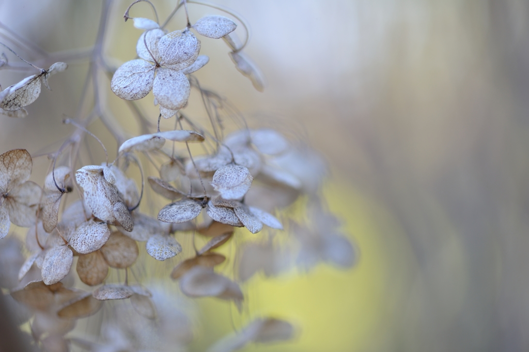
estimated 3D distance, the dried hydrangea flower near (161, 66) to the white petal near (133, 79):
8 mm
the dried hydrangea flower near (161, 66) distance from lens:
120 mm
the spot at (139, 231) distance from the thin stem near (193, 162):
26 mm
